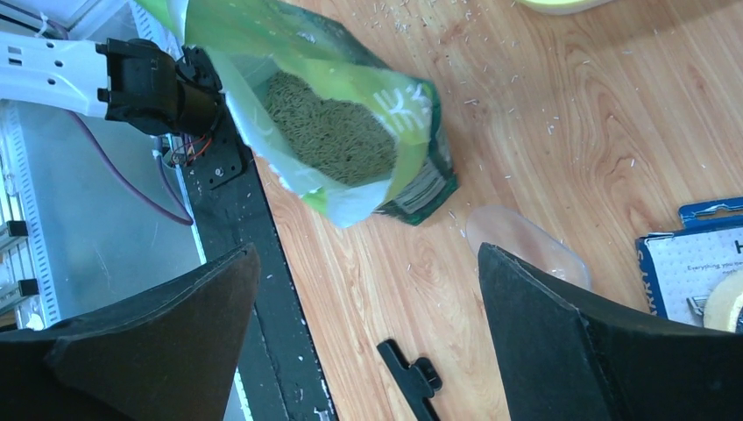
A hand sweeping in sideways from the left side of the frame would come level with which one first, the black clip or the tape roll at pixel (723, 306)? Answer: The black clip.
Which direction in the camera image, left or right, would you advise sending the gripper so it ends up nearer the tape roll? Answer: Right.
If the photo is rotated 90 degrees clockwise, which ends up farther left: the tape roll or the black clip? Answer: The black clip.
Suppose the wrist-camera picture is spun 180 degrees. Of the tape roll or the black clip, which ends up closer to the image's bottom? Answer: The tape roll.
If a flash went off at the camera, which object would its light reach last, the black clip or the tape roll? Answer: The black clip.
